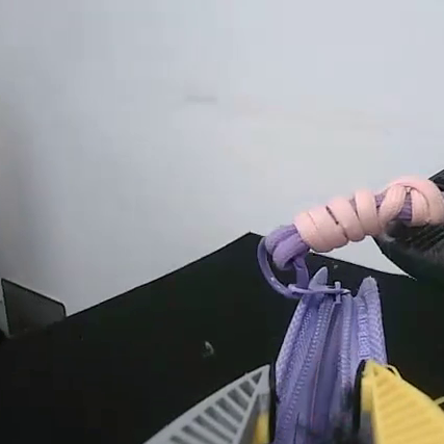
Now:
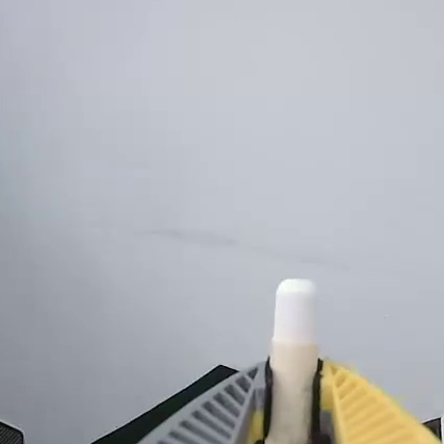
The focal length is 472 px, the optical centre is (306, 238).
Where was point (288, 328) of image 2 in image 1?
moved
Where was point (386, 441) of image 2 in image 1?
on the gripper
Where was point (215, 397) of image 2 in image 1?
on the gripper
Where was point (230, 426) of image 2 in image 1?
on the gripper
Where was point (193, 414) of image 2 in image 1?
on the gripper
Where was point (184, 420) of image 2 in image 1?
on the gripper
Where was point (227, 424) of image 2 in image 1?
on the gripper
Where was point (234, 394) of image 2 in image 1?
on the gripper
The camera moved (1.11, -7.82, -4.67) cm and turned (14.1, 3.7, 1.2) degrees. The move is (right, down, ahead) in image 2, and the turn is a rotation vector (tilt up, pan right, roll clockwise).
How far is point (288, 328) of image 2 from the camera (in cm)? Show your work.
In image 1: it moved, so can't triangulate
Depth: about 12.2 cm
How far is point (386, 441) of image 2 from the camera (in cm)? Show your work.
In image 1: it moves with the camera, so can't triangulate
Depth: about 8.8 cm
